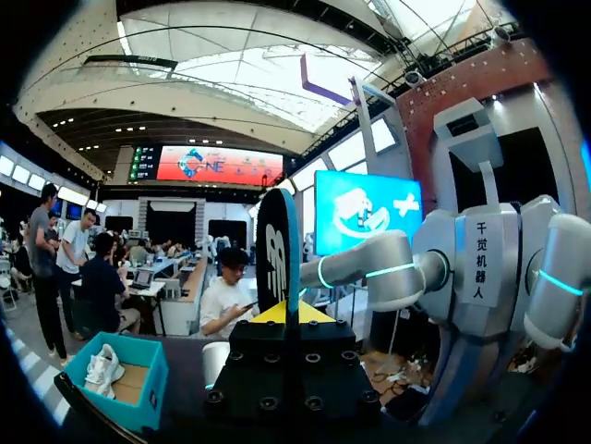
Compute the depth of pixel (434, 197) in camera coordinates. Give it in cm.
~182.0 cm.

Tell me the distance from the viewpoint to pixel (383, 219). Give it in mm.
~1481 mm.

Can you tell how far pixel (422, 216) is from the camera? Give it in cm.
~155.2 cm.

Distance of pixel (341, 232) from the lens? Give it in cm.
~144.0 cm.

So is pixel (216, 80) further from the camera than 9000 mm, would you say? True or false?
False.

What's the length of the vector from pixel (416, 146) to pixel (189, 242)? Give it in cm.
~609.2 cm.

